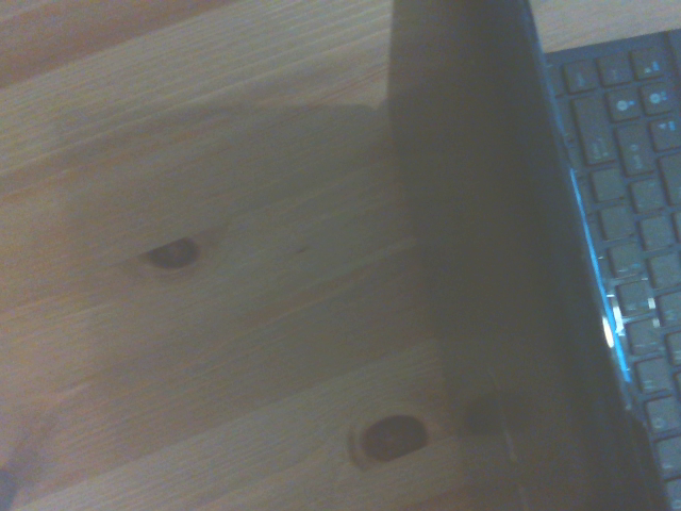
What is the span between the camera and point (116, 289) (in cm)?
32.1

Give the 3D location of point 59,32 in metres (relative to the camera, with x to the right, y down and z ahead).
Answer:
(-0.143, -0.119, 0.335)

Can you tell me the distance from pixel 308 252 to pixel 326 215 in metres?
0.021

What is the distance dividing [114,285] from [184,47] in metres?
0.127

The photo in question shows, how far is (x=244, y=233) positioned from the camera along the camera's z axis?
1.064ft

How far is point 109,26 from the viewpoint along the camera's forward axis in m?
0.335

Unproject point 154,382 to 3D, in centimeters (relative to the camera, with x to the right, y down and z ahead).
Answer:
(-8.9, 5.8, 31.6)

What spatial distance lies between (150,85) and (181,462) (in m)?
0.189

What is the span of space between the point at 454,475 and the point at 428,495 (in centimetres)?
1.6

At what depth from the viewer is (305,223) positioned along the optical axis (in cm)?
32.5

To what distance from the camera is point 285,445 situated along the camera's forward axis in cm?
31.3

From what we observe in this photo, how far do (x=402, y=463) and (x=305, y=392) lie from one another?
5.8 cm

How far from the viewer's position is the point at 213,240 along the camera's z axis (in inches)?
12.75

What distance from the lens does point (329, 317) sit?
320mm

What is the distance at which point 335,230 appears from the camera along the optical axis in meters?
0.325

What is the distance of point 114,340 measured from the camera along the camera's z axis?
1.044 feet

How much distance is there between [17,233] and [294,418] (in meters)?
0.166

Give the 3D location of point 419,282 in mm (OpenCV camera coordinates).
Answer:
(41, 10, 321)
